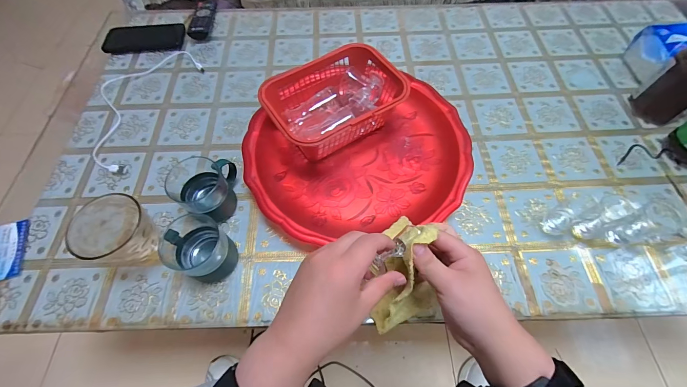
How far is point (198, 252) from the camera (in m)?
0.37
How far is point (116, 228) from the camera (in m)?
0.36
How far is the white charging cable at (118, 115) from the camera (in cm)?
57.4
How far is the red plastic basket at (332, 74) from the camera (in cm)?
49.8
